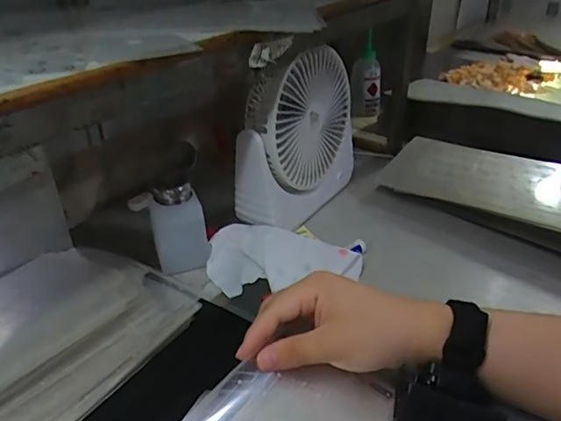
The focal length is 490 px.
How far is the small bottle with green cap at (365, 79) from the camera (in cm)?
88.7
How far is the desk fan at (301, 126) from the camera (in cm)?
58.6
